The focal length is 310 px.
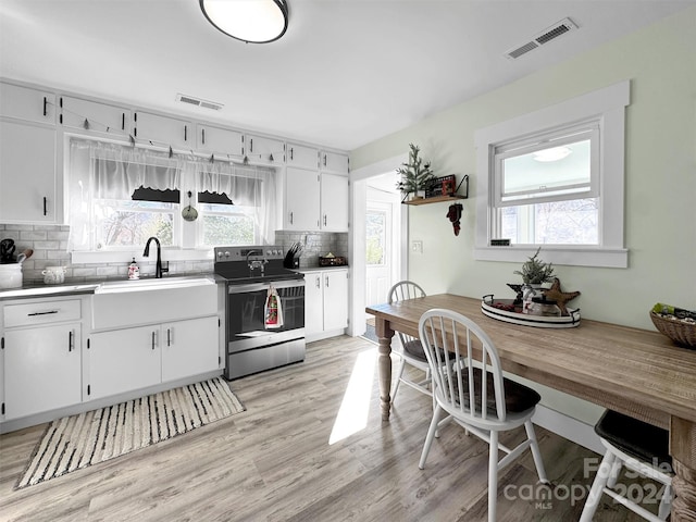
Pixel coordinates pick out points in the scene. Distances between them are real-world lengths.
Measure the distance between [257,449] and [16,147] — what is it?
288cm

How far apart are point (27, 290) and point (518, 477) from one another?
344cm

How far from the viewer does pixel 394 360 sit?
3449 mm

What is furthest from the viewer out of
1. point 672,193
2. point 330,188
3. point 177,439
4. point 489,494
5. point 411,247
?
point 330,188

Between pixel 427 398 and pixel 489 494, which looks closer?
pixel 489 494

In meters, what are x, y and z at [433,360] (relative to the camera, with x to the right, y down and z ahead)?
(0.45, 0.52, 1.60)

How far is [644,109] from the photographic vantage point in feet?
5.83

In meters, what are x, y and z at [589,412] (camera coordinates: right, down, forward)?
(1.56, 0.98, 1.98)

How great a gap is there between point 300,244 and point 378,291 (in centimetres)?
192

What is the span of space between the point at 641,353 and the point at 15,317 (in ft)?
11.9

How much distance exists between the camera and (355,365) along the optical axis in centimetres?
319

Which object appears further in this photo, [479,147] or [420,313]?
[479,147]

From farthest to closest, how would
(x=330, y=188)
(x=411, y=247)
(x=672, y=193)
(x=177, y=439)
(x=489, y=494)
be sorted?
(x=330, y=188), (x=411, y=247), (x=177, y=439), (x=672, y=193), (x=489, y=494)

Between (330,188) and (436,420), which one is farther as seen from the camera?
(330,188)

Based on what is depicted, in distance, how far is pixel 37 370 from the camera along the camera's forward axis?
215cm

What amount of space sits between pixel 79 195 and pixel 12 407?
1.74 m

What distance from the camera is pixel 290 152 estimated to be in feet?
12.2

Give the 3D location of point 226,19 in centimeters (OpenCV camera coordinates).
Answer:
(-64, -127, 161)

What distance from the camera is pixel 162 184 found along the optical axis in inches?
123

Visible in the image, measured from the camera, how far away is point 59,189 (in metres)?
2.51

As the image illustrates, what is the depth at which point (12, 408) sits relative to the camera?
2.07m

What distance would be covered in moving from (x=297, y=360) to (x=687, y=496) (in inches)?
111

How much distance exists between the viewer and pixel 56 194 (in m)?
2.50
